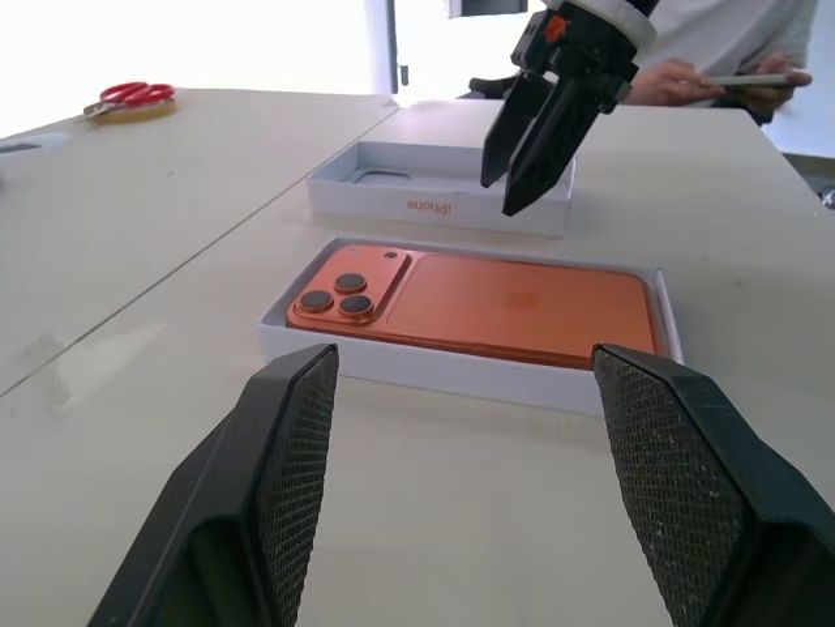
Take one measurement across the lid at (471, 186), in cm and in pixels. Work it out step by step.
Real size ≈ 18.6 cm
Endpoints: (314, 171), (570, 196)
Size in the image = sqrt((570 - 314)^2 + (196 - 171)^2) = 257 px
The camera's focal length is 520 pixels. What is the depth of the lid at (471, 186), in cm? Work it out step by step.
Depth = focal length * real size / size in the image = 520 * 18.6 / 257 = 37.6 cm
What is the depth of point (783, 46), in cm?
87.0
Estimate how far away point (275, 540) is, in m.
0.07
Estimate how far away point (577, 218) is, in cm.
35.2
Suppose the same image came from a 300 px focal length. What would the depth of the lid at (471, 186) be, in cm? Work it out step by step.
Depth = focal length * real size / size in the image = 300 * 18.6 / 257 = 21.7 cm
